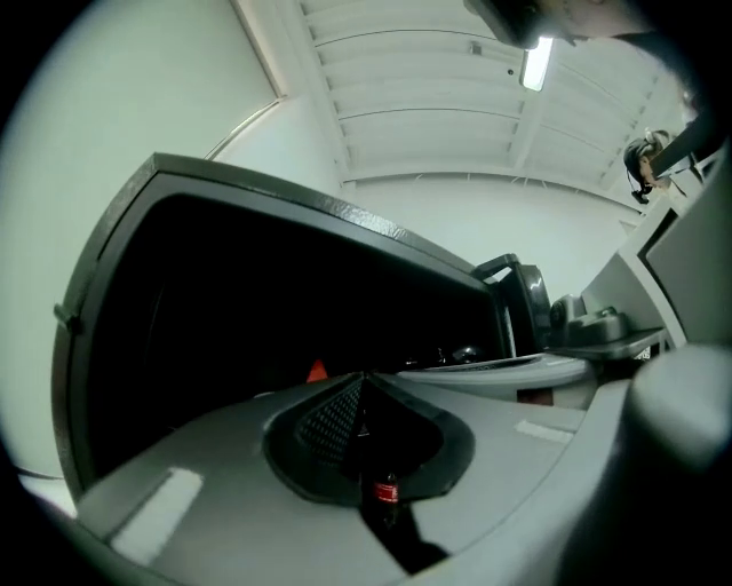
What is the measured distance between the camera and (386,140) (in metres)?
1.467

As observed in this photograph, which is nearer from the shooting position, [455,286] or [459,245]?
[455,286]

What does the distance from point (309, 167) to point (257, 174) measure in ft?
4.114

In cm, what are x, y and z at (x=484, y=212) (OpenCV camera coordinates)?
(116.7, -77.6, 143.1)

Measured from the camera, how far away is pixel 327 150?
4.345 feet

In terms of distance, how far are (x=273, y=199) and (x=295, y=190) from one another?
1.5cm

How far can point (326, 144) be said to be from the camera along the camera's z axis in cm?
129.0

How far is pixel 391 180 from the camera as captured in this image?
5.707ft

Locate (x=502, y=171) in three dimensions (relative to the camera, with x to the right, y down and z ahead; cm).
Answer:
(158.7, -139.4, 145.7)

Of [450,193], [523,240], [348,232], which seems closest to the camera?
[348,232]

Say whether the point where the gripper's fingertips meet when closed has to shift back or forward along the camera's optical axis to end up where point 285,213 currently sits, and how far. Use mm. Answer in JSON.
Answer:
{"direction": "back", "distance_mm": 22}

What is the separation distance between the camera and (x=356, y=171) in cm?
170.8

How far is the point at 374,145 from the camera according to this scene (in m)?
1.535

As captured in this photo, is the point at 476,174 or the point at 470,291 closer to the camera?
the point at 470,291

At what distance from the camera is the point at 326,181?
4.345 ft

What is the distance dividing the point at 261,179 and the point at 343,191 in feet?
6.437

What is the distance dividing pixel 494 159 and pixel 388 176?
1.331 metres

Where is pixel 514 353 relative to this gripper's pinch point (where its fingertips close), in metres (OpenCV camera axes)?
(0.157, 0.017, 0.042)

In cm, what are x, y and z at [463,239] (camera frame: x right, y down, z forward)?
(84.3, -44.1, 135.0)

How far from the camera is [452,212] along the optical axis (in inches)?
57.79

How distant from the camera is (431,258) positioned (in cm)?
14.0

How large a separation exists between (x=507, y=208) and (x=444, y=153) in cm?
91.5

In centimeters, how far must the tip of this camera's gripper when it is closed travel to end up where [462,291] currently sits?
11.9

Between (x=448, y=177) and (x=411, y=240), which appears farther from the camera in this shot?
(x=448, y=177)

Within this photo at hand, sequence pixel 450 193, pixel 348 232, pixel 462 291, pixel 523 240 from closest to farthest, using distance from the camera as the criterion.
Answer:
pixel 348 232 < pixel 462 291 < pixel 523 240 < pixel 450 193

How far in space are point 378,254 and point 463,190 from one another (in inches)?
81.20

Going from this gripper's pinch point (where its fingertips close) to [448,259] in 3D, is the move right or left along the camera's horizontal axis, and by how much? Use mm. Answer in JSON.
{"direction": "right", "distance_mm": 70}
